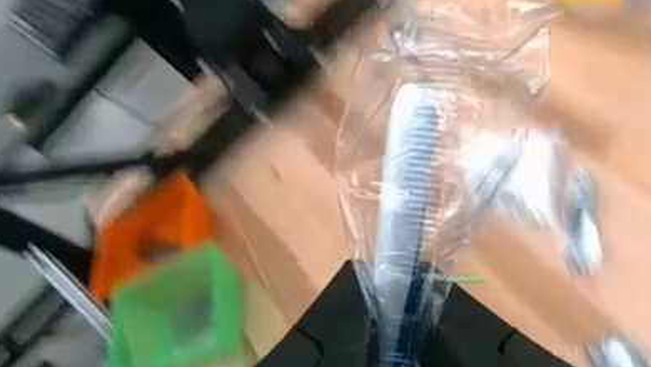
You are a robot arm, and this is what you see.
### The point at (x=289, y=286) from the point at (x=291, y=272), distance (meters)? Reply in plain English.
Measured in 3D, the distance from the point at (x=289, y=286) to the point at (x=291, y=272) is 0.015 m.

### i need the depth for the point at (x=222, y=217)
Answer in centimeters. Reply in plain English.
The distance from the camera to the point at (x=222, y=217) is 68.1 cm.

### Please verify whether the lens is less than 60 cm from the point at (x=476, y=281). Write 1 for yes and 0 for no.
1

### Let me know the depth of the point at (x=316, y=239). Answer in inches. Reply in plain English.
The distance between the lens and the point at (x=316, y=239) is 23.0 in.

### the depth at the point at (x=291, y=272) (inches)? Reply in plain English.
Measured from the camera, the point at (x=291, y=272) is 22.8 in away.

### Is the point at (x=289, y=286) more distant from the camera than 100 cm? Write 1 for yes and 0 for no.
0

